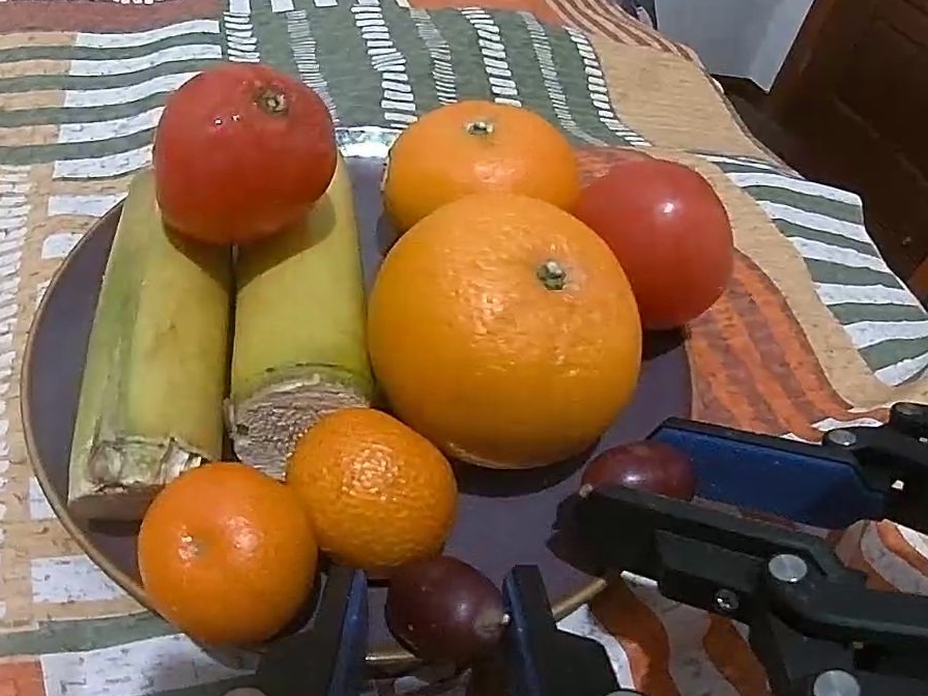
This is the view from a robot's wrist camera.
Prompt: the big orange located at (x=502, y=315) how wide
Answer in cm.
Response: 6.2 centimetres

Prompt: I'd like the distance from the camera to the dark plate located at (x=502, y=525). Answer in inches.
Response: 6.0 inches

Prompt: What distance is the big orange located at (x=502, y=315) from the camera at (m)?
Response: 0.129 metres

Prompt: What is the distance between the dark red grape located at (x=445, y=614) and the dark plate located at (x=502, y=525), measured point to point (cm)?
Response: 4.6 centimetres

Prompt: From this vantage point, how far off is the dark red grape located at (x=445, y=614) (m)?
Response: 0.110 metres

